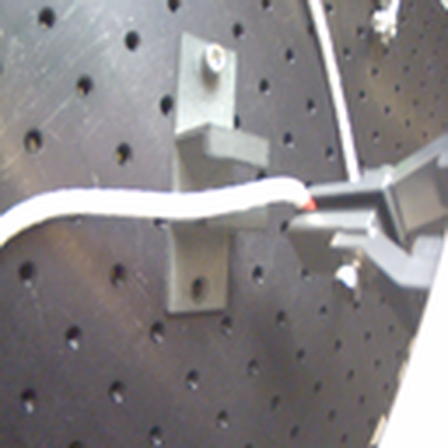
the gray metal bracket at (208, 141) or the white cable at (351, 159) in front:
the gray metal bracket
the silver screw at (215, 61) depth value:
15.3 cm
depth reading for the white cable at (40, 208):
11.2 cm
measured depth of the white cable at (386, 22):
22.8 cm
